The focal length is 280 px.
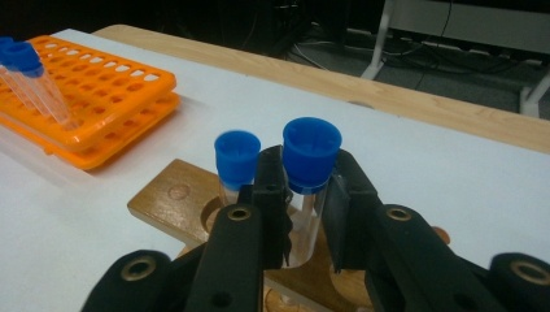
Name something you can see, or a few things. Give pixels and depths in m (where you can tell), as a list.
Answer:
- blue cap [311,155]
- wooden rack [169,200]: 0.130 m
- orange rack [97,98]: 0.264 m

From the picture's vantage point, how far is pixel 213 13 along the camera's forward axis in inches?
56.94

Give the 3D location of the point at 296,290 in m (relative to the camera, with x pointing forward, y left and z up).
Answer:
(0.101, -0.008, -0.049)

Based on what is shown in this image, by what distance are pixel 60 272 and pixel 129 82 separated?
179 mm

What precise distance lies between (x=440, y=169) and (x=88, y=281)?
29.2cm

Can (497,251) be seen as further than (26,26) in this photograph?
No

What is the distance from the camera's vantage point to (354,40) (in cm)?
193.7

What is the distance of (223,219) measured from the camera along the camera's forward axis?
0.067 metres

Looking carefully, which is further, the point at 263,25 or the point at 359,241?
the point at 263,25

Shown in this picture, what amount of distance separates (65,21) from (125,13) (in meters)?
0.290

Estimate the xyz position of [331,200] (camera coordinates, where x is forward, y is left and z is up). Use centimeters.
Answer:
(8.3, -1.7, -1.3)

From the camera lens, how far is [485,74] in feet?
5.186

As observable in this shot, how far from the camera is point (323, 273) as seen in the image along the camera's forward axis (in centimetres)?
9.6

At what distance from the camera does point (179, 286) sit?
6.0cm

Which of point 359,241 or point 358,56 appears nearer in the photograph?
point 359,241

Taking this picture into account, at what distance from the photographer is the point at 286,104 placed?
333 millimetres

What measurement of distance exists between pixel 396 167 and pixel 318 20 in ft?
6.239

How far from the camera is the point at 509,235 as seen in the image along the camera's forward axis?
0.205 metres
